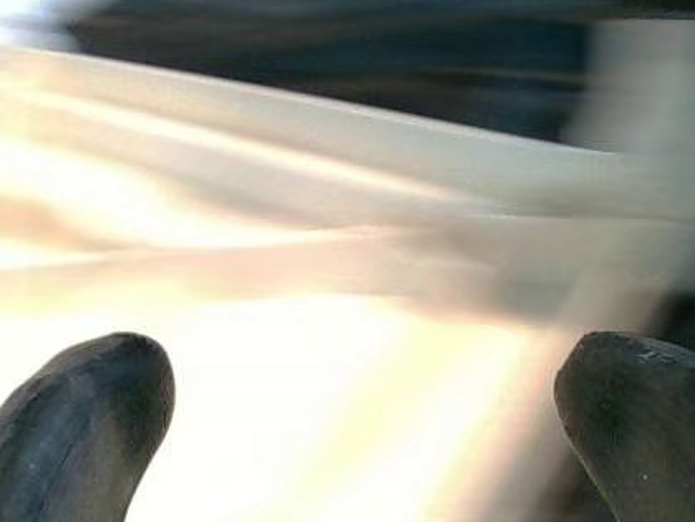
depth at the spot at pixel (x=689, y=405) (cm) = 7.3
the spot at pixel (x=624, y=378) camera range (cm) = 8.6
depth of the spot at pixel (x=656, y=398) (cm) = 7.9
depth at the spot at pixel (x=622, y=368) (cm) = 8.7
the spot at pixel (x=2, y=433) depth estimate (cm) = 6.5
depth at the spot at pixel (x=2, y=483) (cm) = 5.9
